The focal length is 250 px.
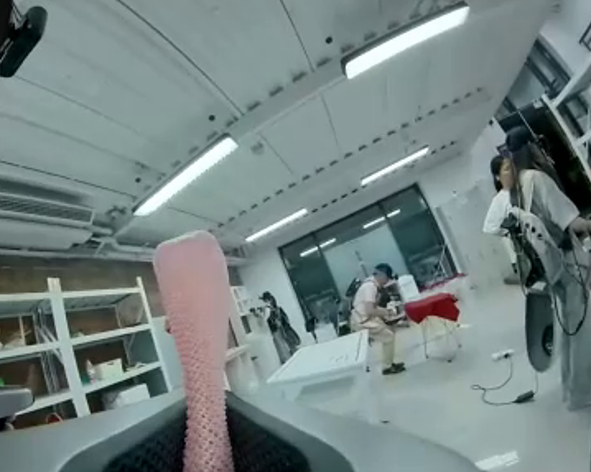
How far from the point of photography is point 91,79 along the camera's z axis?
1151 millimetres

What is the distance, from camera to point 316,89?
203.4cm

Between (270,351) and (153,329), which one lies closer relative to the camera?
(153,329)

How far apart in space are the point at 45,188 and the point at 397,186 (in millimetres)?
5759

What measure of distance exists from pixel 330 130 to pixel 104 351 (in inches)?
151.17

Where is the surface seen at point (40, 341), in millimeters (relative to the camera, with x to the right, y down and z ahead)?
(-2366, 987, 1418)

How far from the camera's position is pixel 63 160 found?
148.8 centimetres

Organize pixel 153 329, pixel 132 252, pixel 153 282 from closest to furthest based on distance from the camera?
pixel 153 329, pixel 132 252, pixel 153 282

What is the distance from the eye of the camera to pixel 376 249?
526.8 cm

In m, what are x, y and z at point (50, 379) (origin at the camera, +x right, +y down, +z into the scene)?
(-2.229, 1.357, 1.354)

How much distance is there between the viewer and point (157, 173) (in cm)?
233.3

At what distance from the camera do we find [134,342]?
2348 millimetres

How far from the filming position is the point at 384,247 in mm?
5223

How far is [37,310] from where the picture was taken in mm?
1498

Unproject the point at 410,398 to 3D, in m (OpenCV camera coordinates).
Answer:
(1.139, 1.411, 2.043)

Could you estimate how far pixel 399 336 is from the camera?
4131 millimetres

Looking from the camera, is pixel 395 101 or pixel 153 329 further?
pixel 395 101

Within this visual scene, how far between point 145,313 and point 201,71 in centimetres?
240.9

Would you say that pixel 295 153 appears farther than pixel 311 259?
No

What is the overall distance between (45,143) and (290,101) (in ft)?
6.725

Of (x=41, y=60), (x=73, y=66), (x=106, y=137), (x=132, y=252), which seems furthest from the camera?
(x=132, y=252)

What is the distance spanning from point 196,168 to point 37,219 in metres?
1.623

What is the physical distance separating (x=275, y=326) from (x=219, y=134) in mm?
3923
